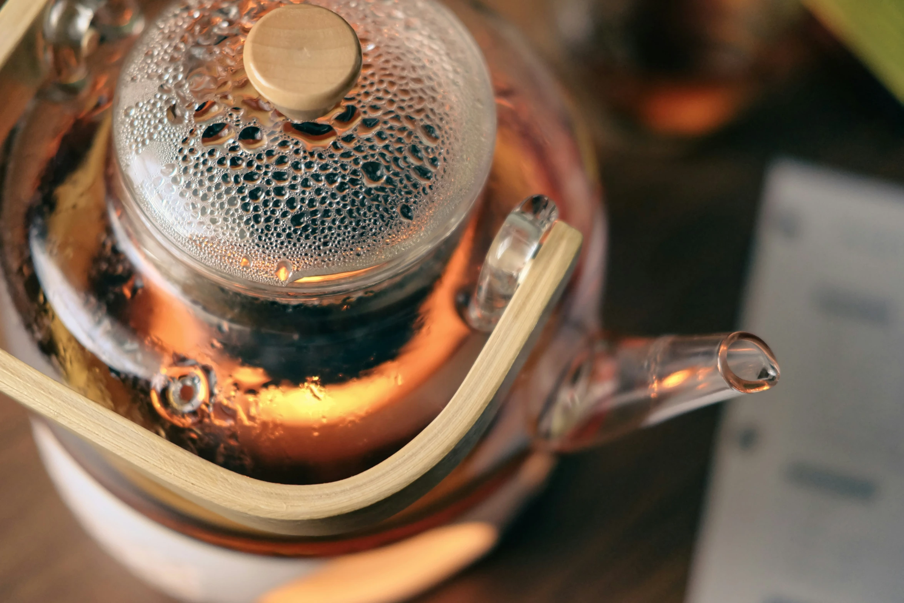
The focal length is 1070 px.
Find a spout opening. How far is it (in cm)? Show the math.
Location: (748, 363)
Edge pixels: (723, 339), (770, 387)
Apparent size = √((770 − 723)² + (387 − 339)²) = 67 px
True size ≈ 1.3 cm
Distance = focal length × true size / apparent size = 1070 × 1.3 / 67 = 20.8 cm
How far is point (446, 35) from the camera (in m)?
0.222
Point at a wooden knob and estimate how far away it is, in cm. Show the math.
Location: (303, 60)
Edge pixels: (248, 35), (354, 82)
Apparent size = √((354 − 248)² + (82 − 35)²) = 116 px
True size ≈ 2.1 cm
Distance = focal length × true size / apparent size = 1070 × 2.1 / 116 = 19.4 cm
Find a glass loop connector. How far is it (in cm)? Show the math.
Location: (509, 259)
Edge pixels: (474, 328), (543, 196)
Apparent size = √((543 − 474)² + (328 − 196)²) = 149 px
True size ≈ 2.9 cm
Distance = focal length × true size / apparent size = 1070 × 2.9 / 149 = 20.8 cm
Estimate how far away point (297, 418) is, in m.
0.214
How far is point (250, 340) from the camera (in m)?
0.216
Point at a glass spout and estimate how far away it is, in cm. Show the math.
Location: (650, 384)
Edge pixels: (538, 417), (771, 350)
Apparent size = √((771 − 538)² + (417 − 350)²) = 242 px
True size ≈ 5.4 cm
Distance = focal length × true size / apparent size = 1070 × 5.4 / 242 = 23.9 cm
